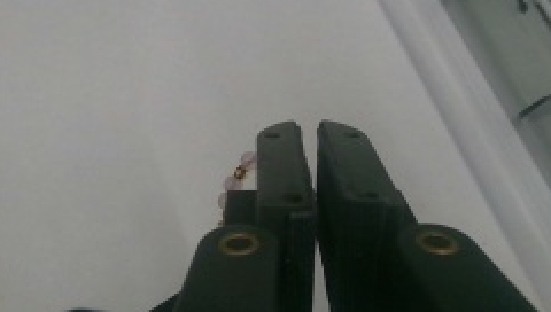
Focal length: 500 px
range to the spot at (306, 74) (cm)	19.1
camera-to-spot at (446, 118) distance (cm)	19.3
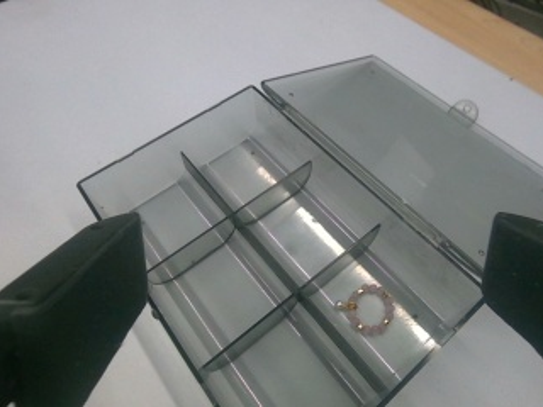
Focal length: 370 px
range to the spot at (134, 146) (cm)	27.7
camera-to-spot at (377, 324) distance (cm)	19.9
